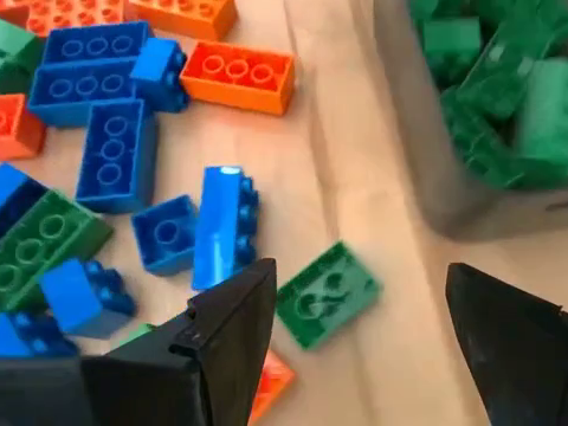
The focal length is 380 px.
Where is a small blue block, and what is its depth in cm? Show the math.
Location: (163, 224)
Edge pixels: (159, 204), (178, 272)
Size in pixels = √((178 − 159)² + (272 − 204)²) = 71 px
Physical size ≈ 3.7 cm
Depth = focal length × physical size / size in pixels = 380 × 3.7 / 71 = 19.8 cm
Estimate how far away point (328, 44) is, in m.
0.272
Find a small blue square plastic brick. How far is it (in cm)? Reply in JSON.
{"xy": [18, 335], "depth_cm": 17.2}
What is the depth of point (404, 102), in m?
0.221
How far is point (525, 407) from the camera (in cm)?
7.2
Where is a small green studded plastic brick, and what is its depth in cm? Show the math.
Location: (331, 291)
Edge pixels: (287, 327), (362, 266)
Size in pixels = √((362 − 287)² + (327 − 266)²) = 97 px
Physical size ≈ 4.7 cm
Depth = focal length × physical size / size in pixels = 380 × 4.7 / 97 = 18.4 cm
